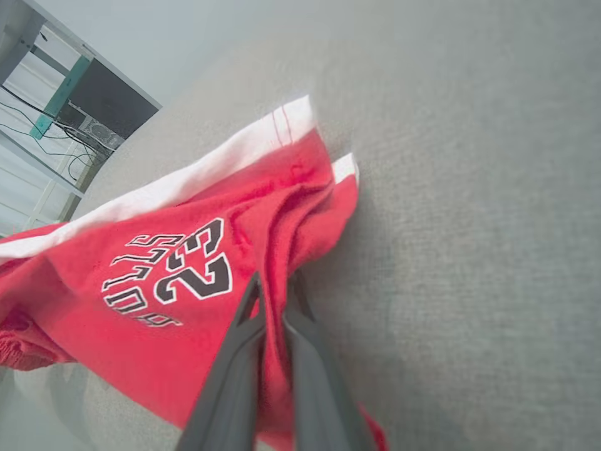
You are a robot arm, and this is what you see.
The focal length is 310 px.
Need to know how much deeper pixel 12,175 is than pixel 385,67.
(a) 77.8 cm
(b) 44.0 cm
(c) 137.5 cm
-> c
How far away does pixel 472,87 sit from the point where this was shot?
(a) 22.5 cm
(b) 13.1 cm
-> b
Work out how far pixel 467,67 is from the camera's viewpoint.
(a) 13.7 cm
(b) 20.7 cm
-> a
How far off is pixel 342,136 from whoever took this picture?
(a) 70.0 cm
(b) 34.0 cm
(c) 16.5 cm
-> c
Checking: how far is pixel 186,324 from my camera right now?
(a) 21.4 cm
(b) 4.6 cm
(c) 12.8 cm
(d) 7.7 cm
-> c
So how far away from us is pixel 332,153 in this picture?
(a) 34.8 cm
(b) 16.5 cm
(c) 3.7 cm
(d) 7.8 cm
-> b
Judging from the image, how far is pixel 385,67 from pixel 12,175?
(a) 213.8 cm
(b) 416.9 cm
(c) 1585.2 cm
(d) 813.0 cm
-> a
